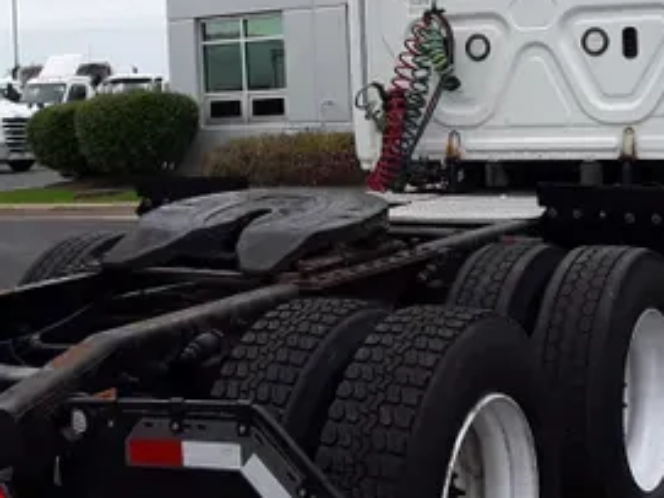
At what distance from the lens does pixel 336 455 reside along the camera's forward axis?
3.34m

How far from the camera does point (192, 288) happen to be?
4.80 metres

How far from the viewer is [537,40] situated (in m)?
6.57

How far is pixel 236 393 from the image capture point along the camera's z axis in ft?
11.5

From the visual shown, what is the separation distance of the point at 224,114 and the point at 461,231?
702 inches

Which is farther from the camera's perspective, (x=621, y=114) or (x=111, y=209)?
(x=111, y=209)

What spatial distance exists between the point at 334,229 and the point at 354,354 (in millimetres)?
1124

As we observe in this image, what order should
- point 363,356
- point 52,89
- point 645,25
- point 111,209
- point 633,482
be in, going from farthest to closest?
point 52,89 > point 111,209 > point 645,25 > point 633,482 > point 363,356

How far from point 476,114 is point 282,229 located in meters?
2.38

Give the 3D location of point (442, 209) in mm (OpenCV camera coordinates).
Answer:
(470, -168, 6048)

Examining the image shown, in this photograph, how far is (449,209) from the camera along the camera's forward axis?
603 centimetres

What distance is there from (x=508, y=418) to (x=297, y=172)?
16.5 m

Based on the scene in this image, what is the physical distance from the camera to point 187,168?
2296cm

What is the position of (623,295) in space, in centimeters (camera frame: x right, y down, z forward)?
(97, 15, 471)

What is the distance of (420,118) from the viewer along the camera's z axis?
6.74 m

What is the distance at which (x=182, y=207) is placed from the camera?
200 inches

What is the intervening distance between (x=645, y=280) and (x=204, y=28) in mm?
19075

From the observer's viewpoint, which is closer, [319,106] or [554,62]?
[554,62]

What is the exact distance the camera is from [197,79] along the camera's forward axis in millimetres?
23392

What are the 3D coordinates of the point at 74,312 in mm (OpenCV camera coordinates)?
(-875, 213, 4921)

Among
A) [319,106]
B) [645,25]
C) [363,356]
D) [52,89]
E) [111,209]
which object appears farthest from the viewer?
[52,89]

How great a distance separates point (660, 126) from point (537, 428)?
9.43 ft

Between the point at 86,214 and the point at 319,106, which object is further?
the point at 319,106
